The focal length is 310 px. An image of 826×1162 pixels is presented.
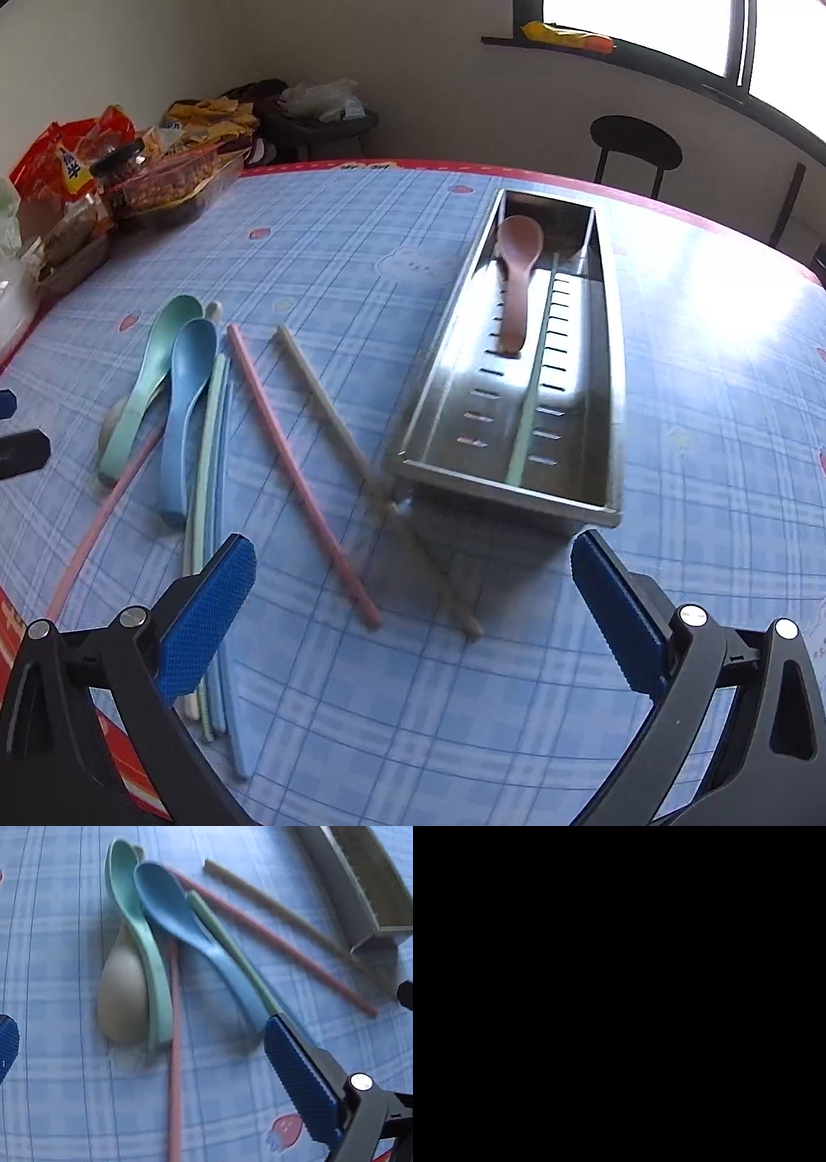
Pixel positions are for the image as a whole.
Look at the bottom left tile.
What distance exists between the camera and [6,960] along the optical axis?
17.5 centimetres

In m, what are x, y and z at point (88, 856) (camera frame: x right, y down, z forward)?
(-0.095, -0.112, 0.220)

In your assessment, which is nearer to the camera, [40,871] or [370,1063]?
[40,871]

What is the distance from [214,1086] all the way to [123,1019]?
71 mm

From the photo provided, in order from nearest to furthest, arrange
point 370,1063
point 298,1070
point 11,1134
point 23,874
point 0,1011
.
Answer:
point 298,1070, point 11,1134, point 0,1011, point 23,874, point 370,1063

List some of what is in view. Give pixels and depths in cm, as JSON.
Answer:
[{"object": "green spoon", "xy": [137, 922], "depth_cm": 18.7}, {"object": "beige chopstick", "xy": [267, 902], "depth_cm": 25.2}, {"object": "beige spoon", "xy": [122, 997], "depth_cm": 17.5}, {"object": "blue spoon", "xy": [172, 913], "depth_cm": 21.1}]

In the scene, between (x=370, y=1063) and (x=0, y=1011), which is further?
(x=370, y=1063)

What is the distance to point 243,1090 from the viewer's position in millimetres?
195

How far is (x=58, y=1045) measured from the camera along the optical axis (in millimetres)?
170

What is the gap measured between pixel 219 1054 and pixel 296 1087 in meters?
0.109

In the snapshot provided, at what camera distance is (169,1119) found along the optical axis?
176mm

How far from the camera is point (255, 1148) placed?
0.184 m

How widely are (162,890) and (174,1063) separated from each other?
4.76 inches

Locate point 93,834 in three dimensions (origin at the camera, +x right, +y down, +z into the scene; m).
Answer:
(-0.097, -0.139, 0.230)

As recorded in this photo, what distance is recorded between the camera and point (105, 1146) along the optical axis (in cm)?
16.0

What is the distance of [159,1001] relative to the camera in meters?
0.176

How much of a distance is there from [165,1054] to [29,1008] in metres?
0.091

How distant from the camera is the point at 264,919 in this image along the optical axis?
0.245m
